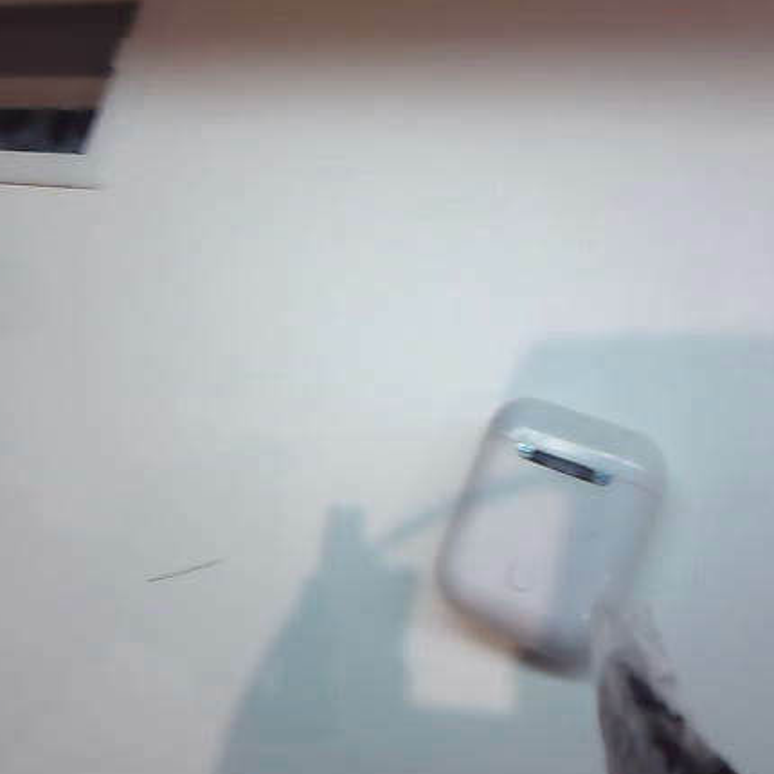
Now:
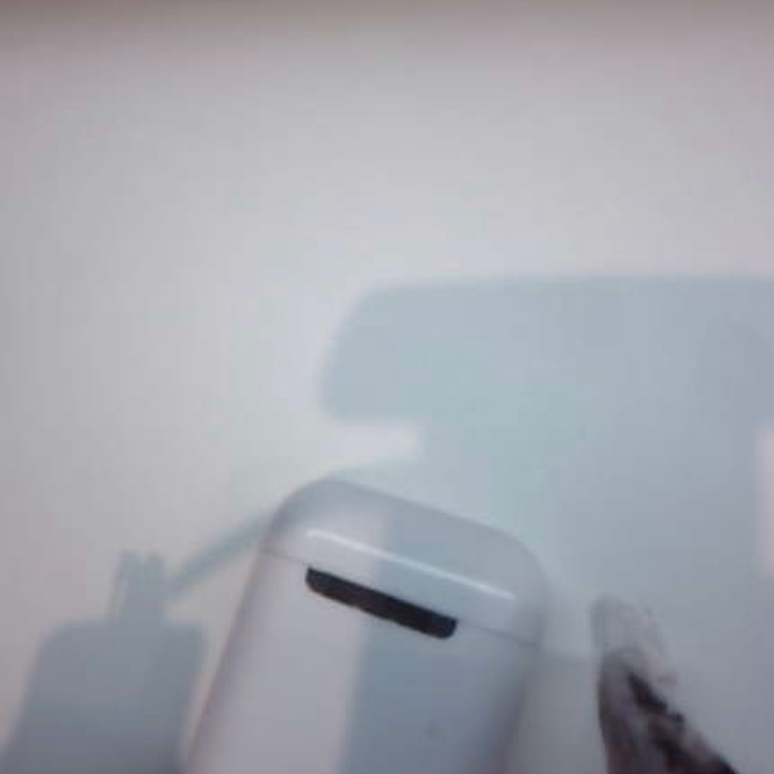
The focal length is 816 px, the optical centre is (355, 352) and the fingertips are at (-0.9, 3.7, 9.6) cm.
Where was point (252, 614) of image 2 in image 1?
[483, 468]
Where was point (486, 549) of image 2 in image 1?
[630, 443]
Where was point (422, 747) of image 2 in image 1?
[588, 544]
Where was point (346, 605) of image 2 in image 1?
[542, 466]
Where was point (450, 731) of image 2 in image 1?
[606, 536]
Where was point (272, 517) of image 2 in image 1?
[492, 419]
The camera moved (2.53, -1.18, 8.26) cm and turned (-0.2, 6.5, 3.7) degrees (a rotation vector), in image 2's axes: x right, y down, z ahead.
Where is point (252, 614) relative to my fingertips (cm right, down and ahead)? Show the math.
Match in image 1: (483, 468)
Lens distortion: small
Without the rotation = (483, 468) rotated by (0.2, -6.5, -3.7) degrees = (396, 458)
Parallax in y = 458 - 614 = -156 px
Pixels from centre = 458 - 352 = 106 px
Depth = (focal length * move down - pixels from centre * move ahead) / parallax = (816 * (-1.18) - 106 * 8.26) / (-156) = (-962.88 - 875.56) / (-156) = -1838.44 / (-156) = 11.8 cm
Right of the camera = (x - centre x) * depth / focal length = (252 - 355) * 11.8 / 816 = -1.5 cm
Down from the camera = (y - centre y) * depth / focal length = (614 - 352) * 11.8 / 816 = 3.8 cm
Offset = (right, down, depth) - fingertips = (-1.5, 3.8, 11.8) - (-0.9, 3.7, 9.6) = (-0.6, 0.1, 2.2) cm
Would the fingertips close on that exact spot? no
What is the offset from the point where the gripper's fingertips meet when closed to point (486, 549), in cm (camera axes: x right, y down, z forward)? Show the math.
Match in image 1: (630, 443)
Lens distortion: small
Without the rotation = (630, 443) rotated by (0.2, -6.5, -3.7) degrees = (535, 423)
Parallax in y = 423 - 549 = -126 px
Pixels from centre = 423 - 352 = 71 px
Depth = (focal length * move down - pixels from centre * move ahead) / parallax = (816 * (-1.18) - 71 * 8.26) / (-126) = (-962.88 - 586.46) / (-126) = -1549.34 / (-126) = 12.3 cm
Right of the camera = (x - centre x) * depth / focal length = (486 - 355) * 12.3 / 816 = 2.0 cm
Down from the camera = (y - centre y) * depth / focal length = (549 - 352) * 12.3 / 816 = 3.0 cm
Offset = (right, down, depth) - fingertips = (2.0, 3.0, 12.3) - (-0.9, 3.7, 9.6) = (2.9, -0.7, 2.7) cm
Would the fingertips close on that exact spot? no
